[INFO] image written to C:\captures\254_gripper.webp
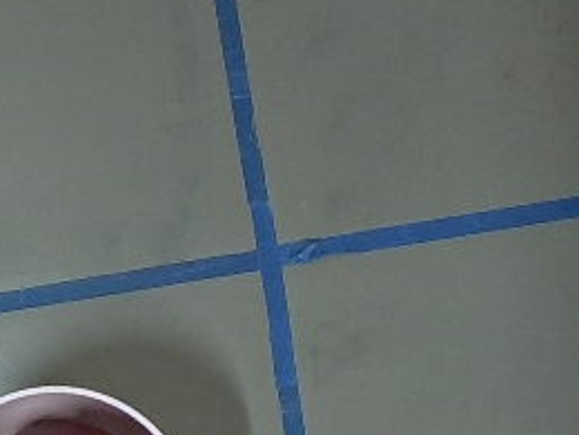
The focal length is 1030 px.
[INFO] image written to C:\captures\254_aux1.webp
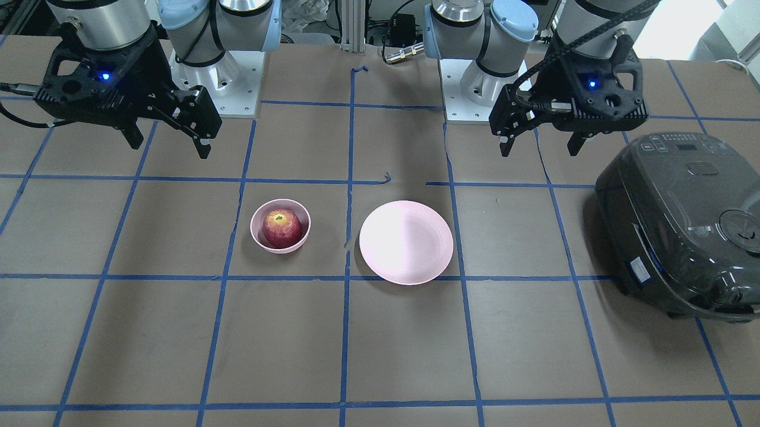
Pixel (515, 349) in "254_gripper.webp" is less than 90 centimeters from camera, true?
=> yep
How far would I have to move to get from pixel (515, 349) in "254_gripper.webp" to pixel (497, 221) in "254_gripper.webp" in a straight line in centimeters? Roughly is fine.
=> ~6 centimeters
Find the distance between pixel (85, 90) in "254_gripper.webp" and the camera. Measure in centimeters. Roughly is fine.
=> ~48 centimeters
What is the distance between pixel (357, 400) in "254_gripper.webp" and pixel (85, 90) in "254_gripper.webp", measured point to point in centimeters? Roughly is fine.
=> ~19 centimeters
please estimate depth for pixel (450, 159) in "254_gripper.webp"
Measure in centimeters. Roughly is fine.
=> ~49 centimeters
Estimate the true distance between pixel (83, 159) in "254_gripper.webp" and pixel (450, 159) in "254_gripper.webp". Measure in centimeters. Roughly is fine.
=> ~17 centimeters
